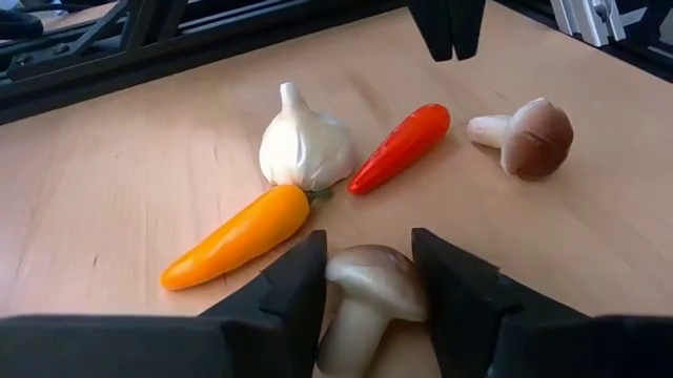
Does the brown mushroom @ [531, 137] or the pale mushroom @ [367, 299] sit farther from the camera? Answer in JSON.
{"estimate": "brown mushroom"}
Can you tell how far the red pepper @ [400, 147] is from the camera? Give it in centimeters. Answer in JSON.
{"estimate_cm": 13}
